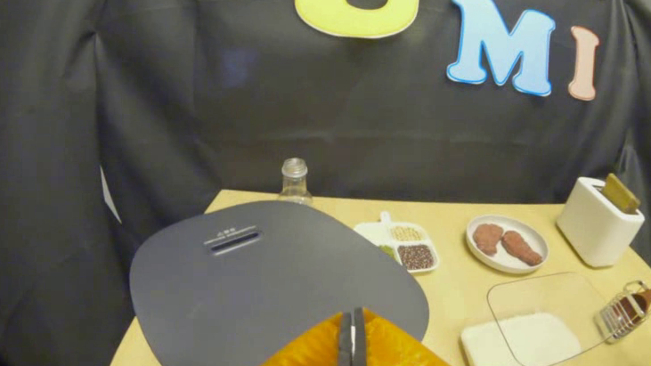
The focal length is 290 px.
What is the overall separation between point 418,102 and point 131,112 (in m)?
0.782

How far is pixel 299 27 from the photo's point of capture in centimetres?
59.7

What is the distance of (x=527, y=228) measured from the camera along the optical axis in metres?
0.611

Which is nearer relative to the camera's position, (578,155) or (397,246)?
(397,246)

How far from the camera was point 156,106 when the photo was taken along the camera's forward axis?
641mm

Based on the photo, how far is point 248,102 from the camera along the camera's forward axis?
26.94 inches

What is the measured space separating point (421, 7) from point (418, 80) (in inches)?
9.21

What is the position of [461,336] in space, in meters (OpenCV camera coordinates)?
(0.212, 0.284, 0.357)

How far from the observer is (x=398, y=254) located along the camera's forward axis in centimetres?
57.6

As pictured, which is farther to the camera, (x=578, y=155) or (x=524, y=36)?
(x=578, y=155)

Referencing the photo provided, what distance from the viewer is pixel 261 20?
580 mm

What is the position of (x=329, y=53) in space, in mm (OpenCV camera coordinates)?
(6, -361, 636)

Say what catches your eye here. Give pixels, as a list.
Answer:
- rice cooker (261, 276)
- wire chopstick holder (624, 312)

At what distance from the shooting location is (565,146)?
2.516ft

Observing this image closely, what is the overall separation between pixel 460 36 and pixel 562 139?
58.3cm

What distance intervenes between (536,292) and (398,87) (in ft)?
2.150

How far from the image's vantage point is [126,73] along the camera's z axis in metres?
0.565

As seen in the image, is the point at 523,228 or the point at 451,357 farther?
the point at 523,228
